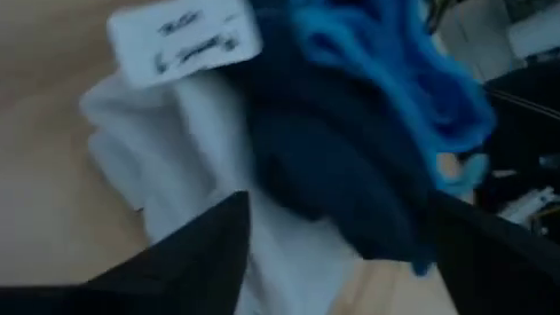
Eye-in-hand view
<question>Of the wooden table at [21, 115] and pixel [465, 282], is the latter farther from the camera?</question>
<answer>No</answer>
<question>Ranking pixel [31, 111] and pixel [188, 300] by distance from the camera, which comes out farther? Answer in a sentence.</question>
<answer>Pixel [31, 111] is further.</answer>
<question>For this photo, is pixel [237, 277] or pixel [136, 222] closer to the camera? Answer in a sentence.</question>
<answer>Pixel [237, 277] is the nearer one.</answer>
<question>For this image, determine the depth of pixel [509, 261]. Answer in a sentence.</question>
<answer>I'd say 6.6 cm.</answer>
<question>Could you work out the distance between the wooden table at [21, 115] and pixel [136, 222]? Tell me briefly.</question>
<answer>About 7.0 cm apart.</answer>
